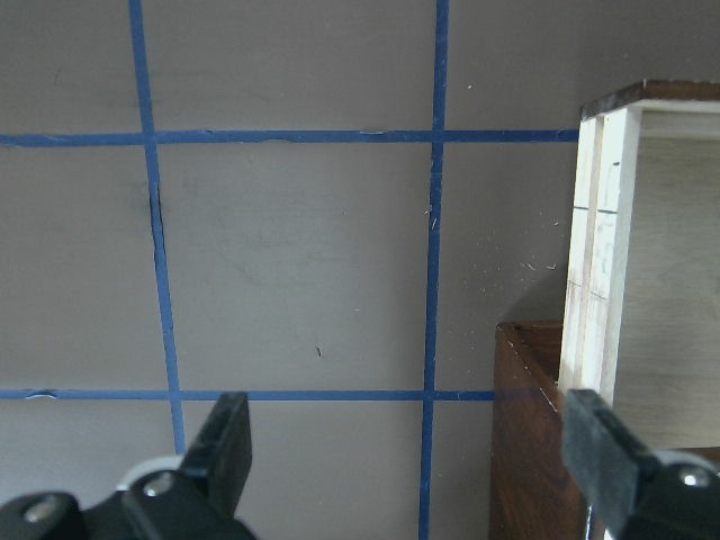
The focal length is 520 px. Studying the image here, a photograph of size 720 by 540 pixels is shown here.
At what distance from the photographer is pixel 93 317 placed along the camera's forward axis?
47.0 cm

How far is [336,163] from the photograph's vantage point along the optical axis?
0.441 metres

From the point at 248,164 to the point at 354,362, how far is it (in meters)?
0.199

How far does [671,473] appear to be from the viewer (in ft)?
0.322

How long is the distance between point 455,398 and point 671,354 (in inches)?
7.57

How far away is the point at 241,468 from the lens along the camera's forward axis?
12.4cm

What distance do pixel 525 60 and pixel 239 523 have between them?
430 millimetres

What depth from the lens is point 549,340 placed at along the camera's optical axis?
1.443 ft

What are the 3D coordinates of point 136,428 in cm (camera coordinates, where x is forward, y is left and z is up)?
(49.3, 21.4, -14.8)

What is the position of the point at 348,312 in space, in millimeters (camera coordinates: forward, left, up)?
(468, 13, -36)

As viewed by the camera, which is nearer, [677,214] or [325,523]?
[677,214]

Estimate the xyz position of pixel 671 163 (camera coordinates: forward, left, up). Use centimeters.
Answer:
(33.7, -20.0, 7.0)

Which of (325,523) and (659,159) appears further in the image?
(325,523)

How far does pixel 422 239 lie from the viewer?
45.4 cm

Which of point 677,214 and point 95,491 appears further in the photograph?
point 95,491

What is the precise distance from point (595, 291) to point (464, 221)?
15.5 cm

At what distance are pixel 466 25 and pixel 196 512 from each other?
0.424m

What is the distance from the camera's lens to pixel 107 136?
1.434 ft

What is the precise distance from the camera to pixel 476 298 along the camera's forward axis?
465 mm

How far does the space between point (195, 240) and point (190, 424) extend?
17.6cm

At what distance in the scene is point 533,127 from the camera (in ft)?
1.425
